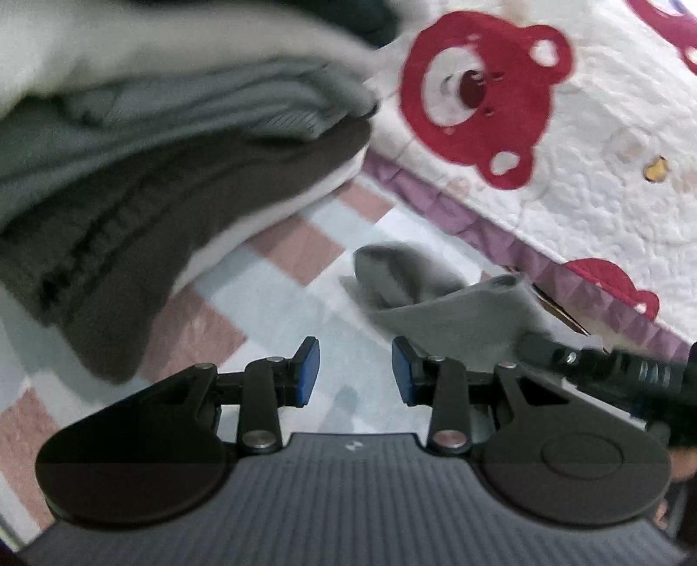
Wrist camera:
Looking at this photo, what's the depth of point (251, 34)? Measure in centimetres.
Estimated at 11.9 centimetres.
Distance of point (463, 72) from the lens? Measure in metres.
It's about 0.343 metres away.
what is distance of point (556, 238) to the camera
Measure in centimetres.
37.3 centimetres or so.
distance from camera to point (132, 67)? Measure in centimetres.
8.3 centimetres.
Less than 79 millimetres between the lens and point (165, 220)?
no
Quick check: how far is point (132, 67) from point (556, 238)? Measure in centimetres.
Looks like 46.1 centimetres.
